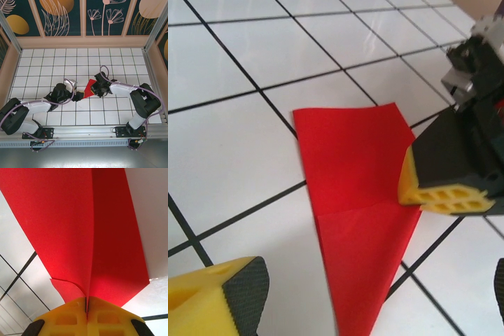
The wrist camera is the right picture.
**Question:** How much lateral travel brings the tool tip in line with the paper near [354, 210]? [m]
**Answer:** 0.019 m left

**Question:** How far ahead of your fingertips is the paper near [354, 210], counting only the way the gripper faces?
A: 0.107 m
B: 0.055 m
**Answer:** A

